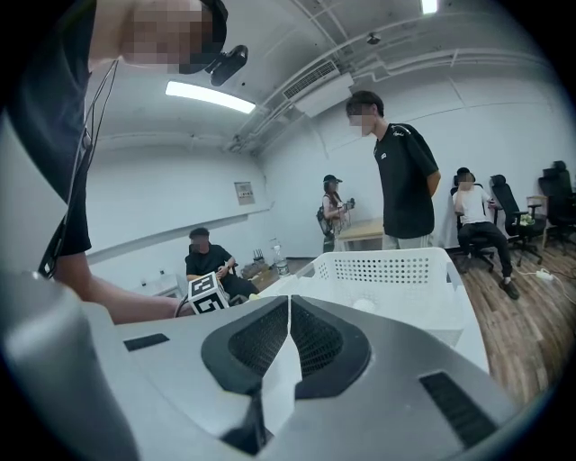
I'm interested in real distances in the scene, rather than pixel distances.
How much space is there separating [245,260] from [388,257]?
9.967 feet

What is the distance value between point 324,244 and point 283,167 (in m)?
2.05

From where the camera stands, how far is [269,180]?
3.45 metres

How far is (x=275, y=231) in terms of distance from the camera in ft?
12.33

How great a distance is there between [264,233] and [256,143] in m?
2.31

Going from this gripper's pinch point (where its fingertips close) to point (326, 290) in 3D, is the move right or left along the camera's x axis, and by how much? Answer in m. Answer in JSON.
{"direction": "right", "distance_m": 0.133}

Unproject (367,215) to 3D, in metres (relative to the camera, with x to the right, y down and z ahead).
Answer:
(1.360, -0.271, 2.182)

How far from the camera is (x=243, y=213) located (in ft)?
10.04

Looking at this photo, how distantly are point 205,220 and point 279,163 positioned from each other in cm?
209.7

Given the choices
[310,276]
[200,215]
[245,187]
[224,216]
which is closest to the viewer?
[310,276]

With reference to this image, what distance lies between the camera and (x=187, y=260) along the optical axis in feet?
4.92

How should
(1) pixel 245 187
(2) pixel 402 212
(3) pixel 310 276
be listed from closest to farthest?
(3) pixel 310 276, (2) pixel 402 212, (1) pixel 245 187

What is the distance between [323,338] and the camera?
0.226ft

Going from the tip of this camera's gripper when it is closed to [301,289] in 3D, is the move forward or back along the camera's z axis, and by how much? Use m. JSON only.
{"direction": "forward", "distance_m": 0.257}

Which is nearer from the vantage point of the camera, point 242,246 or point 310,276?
point 310,276

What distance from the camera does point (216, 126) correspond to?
2166 millimetres

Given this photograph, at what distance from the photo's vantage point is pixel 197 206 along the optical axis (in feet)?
7.66

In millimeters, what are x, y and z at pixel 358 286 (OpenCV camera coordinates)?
(230, 184, 408)

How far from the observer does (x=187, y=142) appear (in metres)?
2.11

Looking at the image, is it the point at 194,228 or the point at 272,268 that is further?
the point at 272,268

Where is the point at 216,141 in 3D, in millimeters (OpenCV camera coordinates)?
(-1585, -1950, 2469)

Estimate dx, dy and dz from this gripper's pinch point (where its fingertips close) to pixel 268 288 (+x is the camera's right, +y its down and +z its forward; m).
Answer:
(-0.115, 0.287, 0.667)

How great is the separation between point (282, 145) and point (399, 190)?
301.3 centimetres

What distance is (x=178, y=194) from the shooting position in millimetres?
2078

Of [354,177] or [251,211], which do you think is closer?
[354,177]

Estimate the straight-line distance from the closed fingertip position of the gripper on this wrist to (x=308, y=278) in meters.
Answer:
0.30

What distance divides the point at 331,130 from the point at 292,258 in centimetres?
306.2
